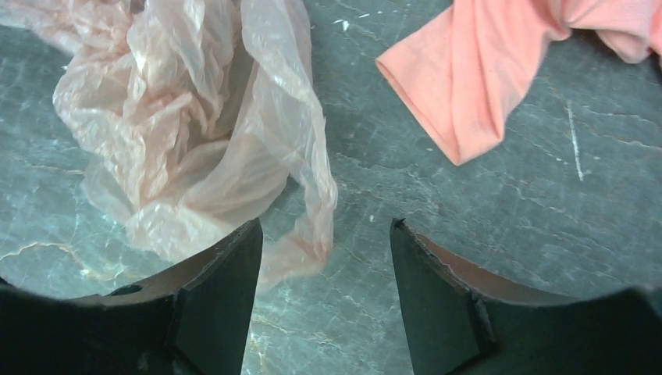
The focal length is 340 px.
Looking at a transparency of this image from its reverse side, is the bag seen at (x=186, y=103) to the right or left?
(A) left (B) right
B
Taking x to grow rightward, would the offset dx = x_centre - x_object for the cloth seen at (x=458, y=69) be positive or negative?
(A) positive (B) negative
B
